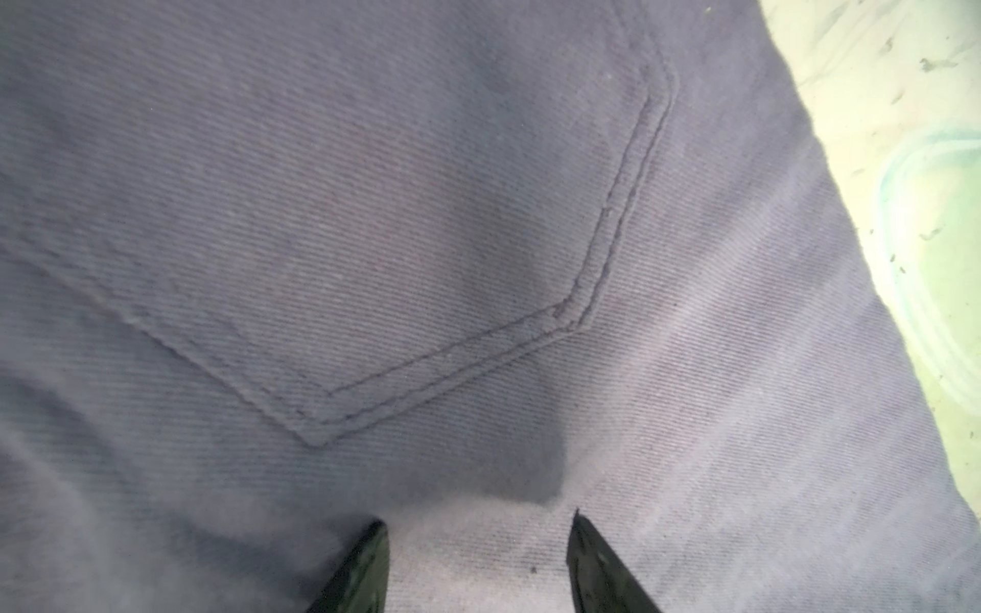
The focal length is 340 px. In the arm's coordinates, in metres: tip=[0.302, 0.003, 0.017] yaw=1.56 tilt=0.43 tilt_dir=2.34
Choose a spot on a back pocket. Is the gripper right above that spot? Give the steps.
Back pocket: at (425, 265)
Going straight down, the gripper lands at: (479, 511)
Gap right in the picture ≈ -0.013 m
Gap up in the picture ≈ 0.064 m
Picture right, in the arm's axes = (cos(yaw), sin(yaw)) = (cos(1.56), sin(1.56)) = (0.011, 1.000)
Picture up, in the arm's axes = (-sin(yaw), cos(yaw)) = (-1.000, 0.011)
Move = gap right × picture right + gap up × picture up = -0.013 × (0.011, 1.000) + 0.064 × (-1.000, 0.011) = (-0.064, -0.012) m
New position = tip + move = (0.302, 0.003) + (-0.064, -0.012) = (0.238, -0.009) m
Length of the move = √((-0.064)² + (-0.012)²) = 0.065 m
Lined up (within 0.02 m)? 0.065 ≥ 0.02, so no
